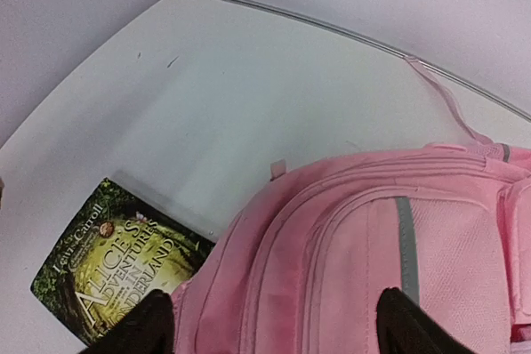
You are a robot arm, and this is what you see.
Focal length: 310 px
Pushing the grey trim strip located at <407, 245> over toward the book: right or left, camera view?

Left.

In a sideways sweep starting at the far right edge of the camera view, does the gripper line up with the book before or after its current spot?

After.

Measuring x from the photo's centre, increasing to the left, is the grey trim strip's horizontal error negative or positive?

Negative.

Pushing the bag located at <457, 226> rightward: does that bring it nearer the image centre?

No.

